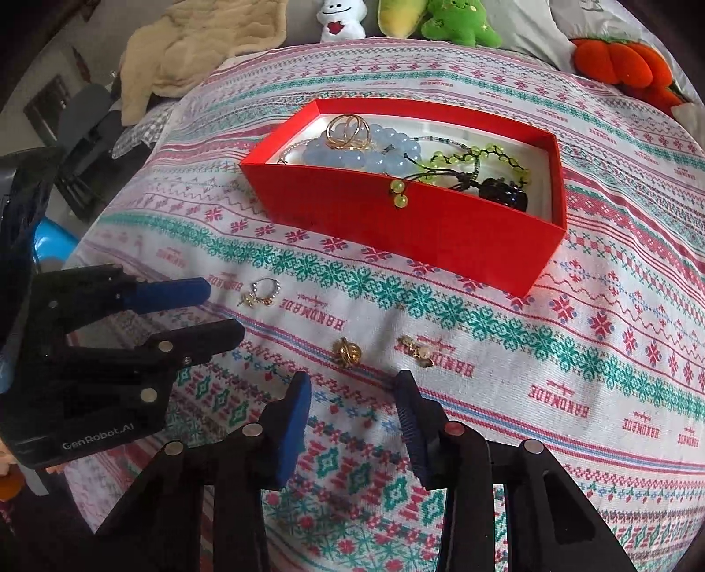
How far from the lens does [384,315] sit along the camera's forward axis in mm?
141

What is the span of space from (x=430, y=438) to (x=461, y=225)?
0.09 meters

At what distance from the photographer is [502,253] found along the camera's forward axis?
0.363 ft

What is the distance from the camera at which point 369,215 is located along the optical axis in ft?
0.45

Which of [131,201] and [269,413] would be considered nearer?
[269,413]

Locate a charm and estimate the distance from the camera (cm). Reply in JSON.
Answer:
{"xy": [261, 292], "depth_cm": 16.3}

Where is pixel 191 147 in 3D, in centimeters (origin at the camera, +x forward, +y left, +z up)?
(29.3, 23.8, 23.9)

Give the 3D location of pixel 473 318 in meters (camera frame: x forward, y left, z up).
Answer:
(0.128, -0.061, -0.004)

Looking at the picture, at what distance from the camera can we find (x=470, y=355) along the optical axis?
0.396ft

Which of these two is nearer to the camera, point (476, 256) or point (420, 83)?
point (476, 256)

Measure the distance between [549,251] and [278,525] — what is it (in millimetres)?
176

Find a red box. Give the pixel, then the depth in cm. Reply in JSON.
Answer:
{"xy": [419, 229], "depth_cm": 12.7}

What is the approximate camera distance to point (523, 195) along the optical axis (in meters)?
0.10

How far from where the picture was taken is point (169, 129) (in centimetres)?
46.6

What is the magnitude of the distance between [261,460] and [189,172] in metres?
0.30

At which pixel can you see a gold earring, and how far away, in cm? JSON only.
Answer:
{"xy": [347, 352], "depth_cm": 13.7}

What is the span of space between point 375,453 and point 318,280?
0.10m

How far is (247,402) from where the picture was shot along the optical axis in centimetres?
13.2

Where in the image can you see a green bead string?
(476, 159)

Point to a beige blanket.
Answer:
(198, 44)

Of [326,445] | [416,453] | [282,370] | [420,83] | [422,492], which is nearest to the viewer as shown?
[416,453]

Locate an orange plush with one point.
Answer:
(625,66)

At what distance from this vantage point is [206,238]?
18.8 cm
